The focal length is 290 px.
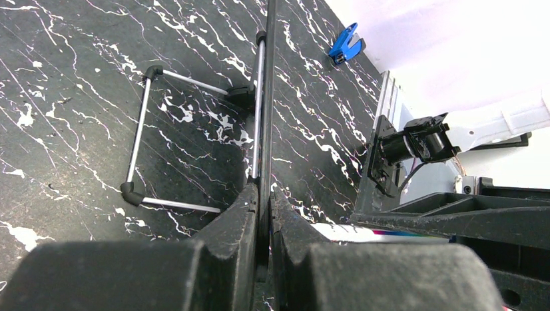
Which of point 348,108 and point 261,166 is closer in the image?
point 261,166

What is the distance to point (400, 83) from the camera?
2.694 feet

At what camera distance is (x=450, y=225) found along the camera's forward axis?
0.524 feet

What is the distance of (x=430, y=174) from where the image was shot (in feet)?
2.606

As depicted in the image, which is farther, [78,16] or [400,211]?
[78,16]

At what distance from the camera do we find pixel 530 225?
14.2 centimetres

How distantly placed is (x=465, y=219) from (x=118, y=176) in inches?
10.98

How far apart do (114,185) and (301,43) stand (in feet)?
1.435

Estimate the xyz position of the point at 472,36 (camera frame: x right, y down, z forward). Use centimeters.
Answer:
(46.1, -27.9, 67.7)

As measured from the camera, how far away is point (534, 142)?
0.837 m

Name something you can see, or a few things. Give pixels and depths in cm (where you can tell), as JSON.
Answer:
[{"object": "wire stand", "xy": [184, 140]}, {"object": "blue clip", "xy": [343, 47], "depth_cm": 61.8}]

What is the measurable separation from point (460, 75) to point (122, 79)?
31.22 inches

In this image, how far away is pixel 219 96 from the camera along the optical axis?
0.383 meters

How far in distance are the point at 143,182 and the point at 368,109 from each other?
21.02 inches

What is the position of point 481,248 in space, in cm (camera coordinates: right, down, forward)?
(12.6, 5.7, 17.6)

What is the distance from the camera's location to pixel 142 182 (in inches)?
11.16

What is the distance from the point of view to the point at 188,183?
31.6 cm

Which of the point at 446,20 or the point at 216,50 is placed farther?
the point at 446,20
